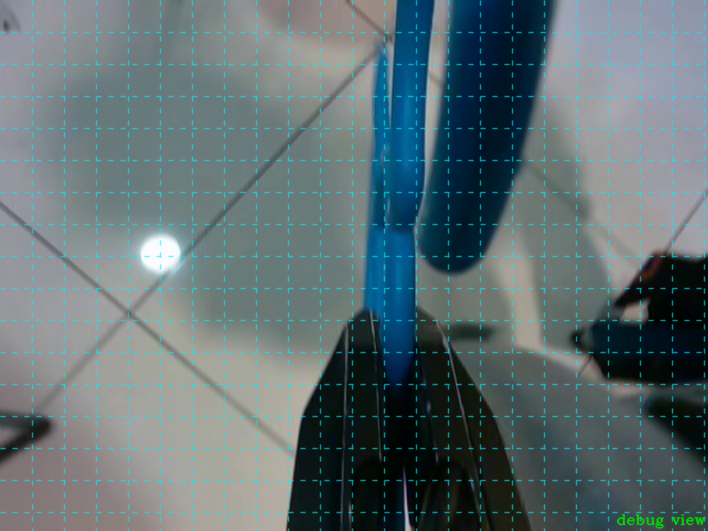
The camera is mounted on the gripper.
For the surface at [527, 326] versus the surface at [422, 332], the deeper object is the surface at [527, 326].
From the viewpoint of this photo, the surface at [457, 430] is 6.8 centimetres away.
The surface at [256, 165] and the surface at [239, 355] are 31.5 centimetres apart.
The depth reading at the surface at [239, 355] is 71.2 centimetres.
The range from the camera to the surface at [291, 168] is 75.5 centimetres.
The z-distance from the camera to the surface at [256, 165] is 75.6 centimetres.
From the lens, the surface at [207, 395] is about 70.4 centimetres away.
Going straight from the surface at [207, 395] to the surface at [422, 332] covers 69.4 centimetres.
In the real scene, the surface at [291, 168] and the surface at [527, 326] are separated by 46.8 centimetres, point to point.
